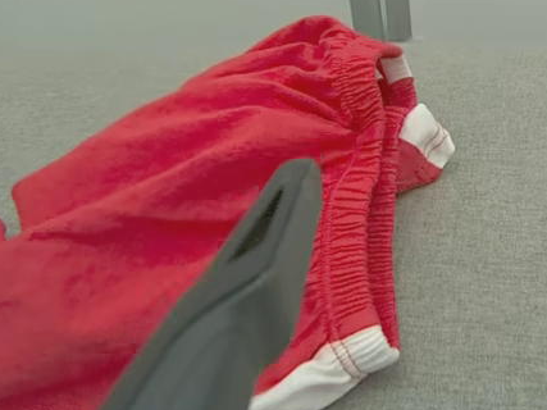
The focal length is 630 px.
depth at the spot at [519, 260]	25.9 centimeters
farthest of the spot at [191, 114] and the spot at [543, 328]	The spot at [191, 114]
closer to camera (the spot at [504, 347] vs the spot at [340, 122])	The spot at [504, 347]
